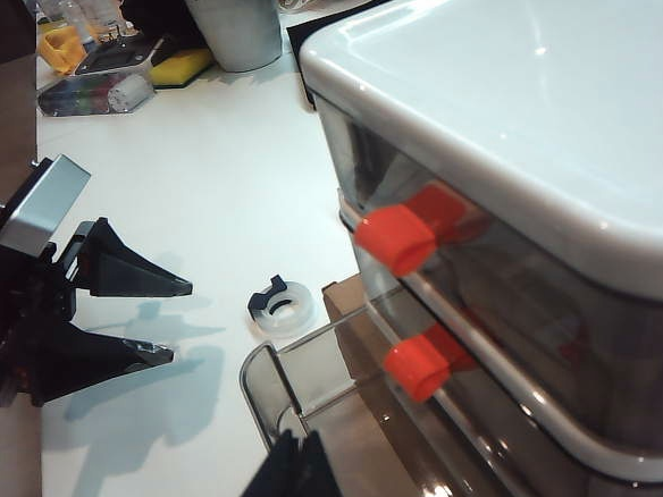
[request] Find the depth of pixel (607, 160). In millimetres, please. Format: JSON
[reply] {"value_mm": 77}
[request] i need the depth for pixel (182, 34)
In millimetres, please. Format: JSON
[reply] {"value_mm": 986}
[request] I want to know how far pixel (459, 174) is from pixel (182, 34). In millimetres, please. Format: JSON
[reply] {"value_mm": 1019}
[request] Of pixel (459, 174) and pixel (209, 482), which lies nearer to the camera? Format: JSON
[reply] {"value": "pixel (459, 174)"}
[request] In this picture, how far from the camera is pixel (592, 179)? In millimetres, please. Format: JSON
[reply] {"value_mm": 75}
